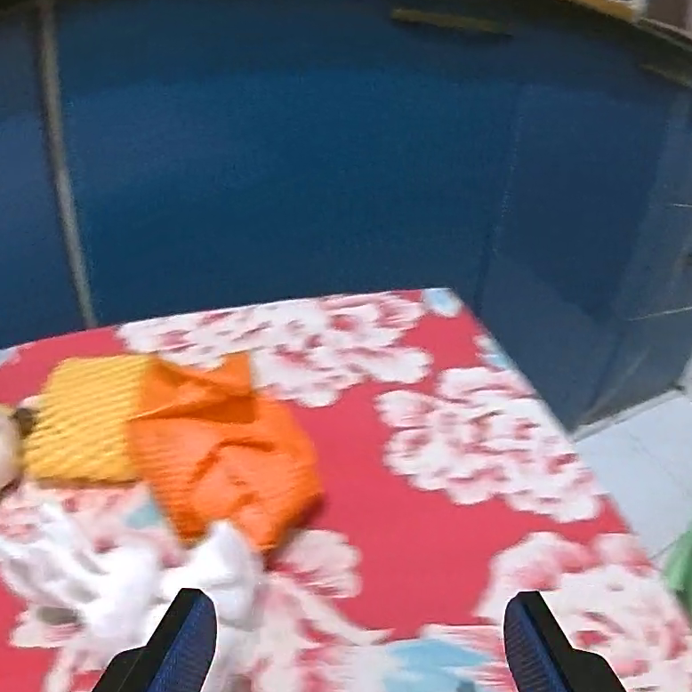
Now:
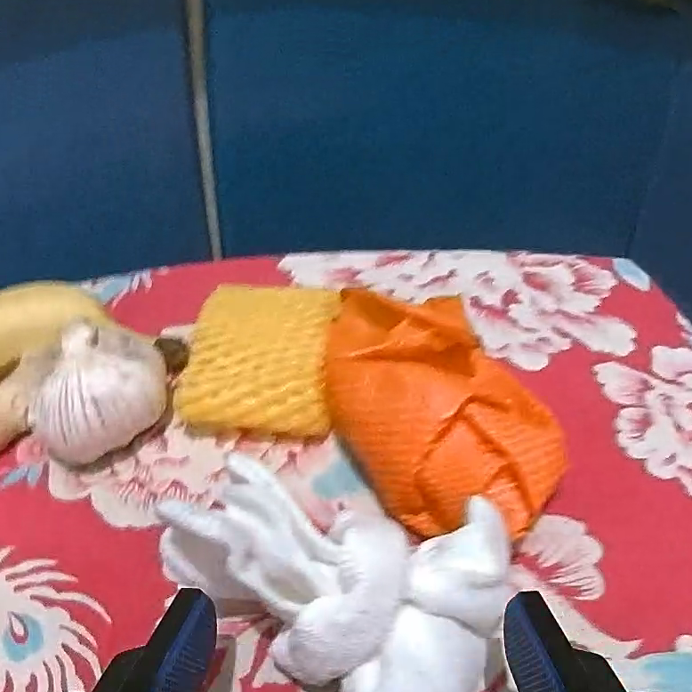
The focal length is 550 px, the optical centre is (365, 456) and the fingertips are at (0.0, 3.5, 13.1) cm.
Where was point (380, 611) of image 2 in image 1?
[136, 606]
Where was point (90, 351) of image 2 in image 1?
out of view
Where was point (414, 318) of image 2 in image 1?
[194, 379]
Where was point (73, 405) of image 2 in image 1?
out of view
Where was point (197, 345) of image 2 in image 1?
[41, 413]
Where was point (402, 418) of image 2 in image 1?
[171, 463]
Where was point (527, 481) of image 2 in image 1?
[267, 504]
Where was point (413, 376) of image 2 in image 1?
[179, 429]
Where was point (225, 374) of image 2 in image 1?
[59, 436]
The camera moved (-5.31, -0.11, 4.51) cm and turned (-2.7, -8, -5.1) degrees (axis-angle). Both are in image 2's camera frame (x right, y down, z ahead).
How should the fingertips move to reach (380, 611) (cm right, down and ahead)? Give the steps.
Match in image 1: (136, 606)
Lens distortion: too large to triangulate
Depth ≈ 11.4 cm
Right of the camera = (x - centre x) · depth / focal length = (380 - 365) · 11.4 / 550 = 0.3 cm
Down from the camera = (y - centre y) · depth / focal length = (611 - 456) · 11.4 / 550 = 3.2 cm
Offset = (right, down, depth) - fingertips = (0.3, 3.2, 11.4) - (0.0, 3.5, 13.1) = (0.3, -0.3, -1.7) cm
Between the fingers? yes
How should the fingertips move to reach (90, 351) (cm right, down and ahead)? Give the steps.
Match in image 1: out of view, so can't triangulate
Depth ≈ 17.1 cm
Right of the camera ≈ -9.5 cm
Down from the camera ≈ -3.6 cm
Offset = (right, down, depth) - fingertips = (-9.5, -3.6, 17.1) - (0.0, 3.5, 13.1) = (-9.5, -7.1, 4.0) cm
Between the fingers? no
